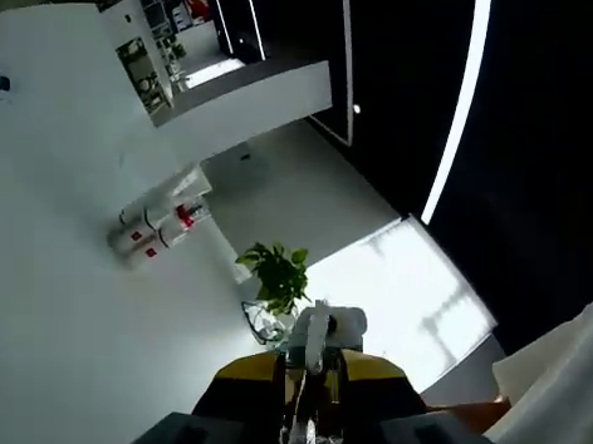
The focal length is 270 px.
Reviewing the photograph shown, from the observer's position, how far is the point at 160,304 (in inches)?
16.20

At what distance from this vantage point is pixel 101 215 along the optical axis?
33.9 centimetres

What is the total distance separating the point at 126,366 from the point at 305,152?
12.290 ft

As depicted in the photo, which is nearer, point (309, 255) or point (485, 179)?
point (485, 179)

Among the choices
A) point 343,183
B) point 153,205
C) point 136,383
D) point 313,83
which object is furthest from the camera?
point 343,183

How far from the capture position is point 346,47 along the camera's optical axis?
2.415m

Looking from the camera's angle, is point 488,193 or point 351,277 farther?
point 351,277

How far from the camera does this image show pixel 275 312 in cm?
132.3

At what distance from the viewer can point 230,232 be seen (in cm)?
312.8

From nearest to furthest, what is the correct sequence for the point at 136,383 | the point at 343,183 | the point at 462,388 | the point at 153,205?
the point at 136,383 < the point at 153,205 < the point at 462,388 < the point at 343,183

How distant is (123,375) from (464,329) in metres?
3.066

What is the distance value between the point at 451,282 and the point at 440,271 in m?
0.194

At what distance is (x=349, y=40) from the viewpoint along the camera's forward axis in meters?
2.314

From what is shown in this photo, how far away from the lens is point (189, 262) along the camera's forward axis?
0.708 m

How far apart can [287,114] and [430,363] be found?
3.228 metres

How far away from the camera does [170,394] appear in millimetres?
277

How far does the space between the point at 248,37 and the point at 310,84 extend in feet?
10.004

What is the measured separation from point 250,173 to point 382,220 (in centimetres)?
186.4

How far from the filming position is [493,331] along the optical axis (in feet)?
7.324

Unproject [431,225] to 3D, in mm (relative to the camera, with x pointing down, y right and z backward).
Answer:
(30, 1674, -2998)

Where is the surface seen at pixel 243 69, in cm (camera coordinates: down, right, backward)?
(-185.7, -66.4, -280.6)

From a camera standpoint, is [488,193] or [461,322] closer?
[488,193]

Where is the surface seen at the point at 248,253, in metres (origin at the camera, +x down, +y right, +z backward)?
(0.163, -0.249, -1.342)
